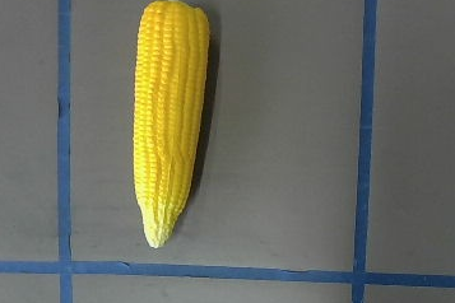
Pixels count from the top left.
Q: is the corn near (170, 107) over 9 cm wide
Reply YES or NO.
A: NO
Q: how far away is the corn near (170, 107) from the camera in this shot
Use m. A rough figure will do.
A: 0.43 m
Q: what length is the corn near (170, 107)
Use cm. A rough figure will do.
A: 18 cm
